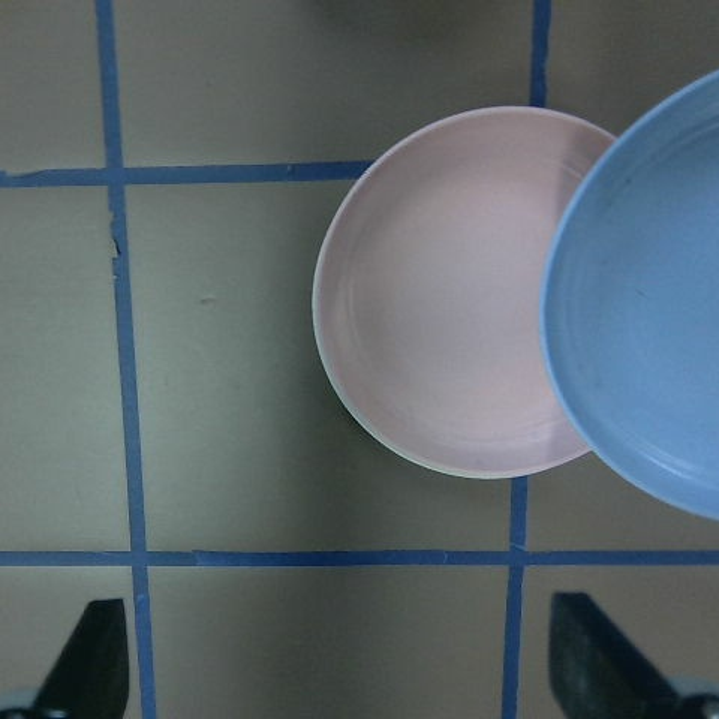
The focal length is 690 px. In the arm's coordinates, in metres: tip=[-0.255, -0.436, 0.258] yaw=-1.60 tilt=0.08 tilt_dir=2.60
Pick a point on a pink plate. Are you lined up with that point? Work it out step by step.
Pink plate: pixel (442, 300)
Where the gripper would land: (317, 375)
Error right in the picture ≈ 0.075 m
Error up in the picture ≈ 0.047 m
Picture right, in the arm's axes = (cos(yaw), sin(yaw)) = (cos(-1.60), sin(-1.60)) = (-0.029, -1.000)
Picture up, in the arm's axes = (-sin(yaw), cos(yaw)) = (1.000, -0.029)
Move = error right × picture right + error up × picture up = 0.075 × (-0.029, -1.000) + 0.047 × (1.000, -0.029) = (0.045, -0.076) m
New position = tip + move = (-0.255, -0.436) + (0.045, -0.076) = (-0.210, -0.512) m
Distance to move = √(0.045² + (-0.076)²) = 0.088 m
Lined up (within 0.02 m)? 0.088 ≥ 0.02, so no
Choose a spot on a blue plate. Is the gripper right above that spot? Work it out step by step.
Blue plate: pixel (674, 300)
Where the gripper would land: (317, 375)
Error right in the picture ≈ 0.185 m
Error up in the picture ≈ 0.050 m
Picture right, in the arm's axes = (cos(yaw), sin(yaw)) = (cos(-1.60), sin(-1.60)) = (-0.029, -1.000)
Picture up, in the arm's axes = (-sin(yaw), cos(yaw)) = (1.000, -0.029)
Move = error right × picture right + error up × picture up = 0.185 × (-0.029, -1.000) + 0.050 × (1.000, -0.029) = (0.045, -0.186) m
New position = tip + move = (-0.255, -0.436) + (0.045, -0.186) = (-0.210, -0.622) m
Distance to move = √(0.045² + (-0.186)²) = 0.191 m
Lined up (within 0.02 m)? 0.191 ≥ 0.02, so no
